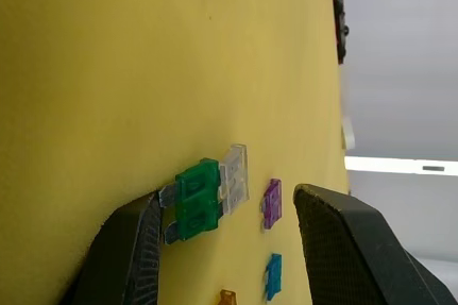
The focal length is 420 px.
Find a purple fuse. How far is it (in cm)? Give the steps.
Position in the image: (271, 203)
Edge pixels: (271, 180), (271, 226)
Size in pixels = 226 - 180 = 46 px
Actual size ≈ 1.9 cm
Depth = focal length * actual size / size in pixels = 420 * 1.9 / 46 = 17.3 cm
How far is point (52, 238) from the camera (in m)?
0.066
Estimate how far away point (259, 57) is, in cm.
15.2
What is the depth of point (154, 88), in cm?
8.9
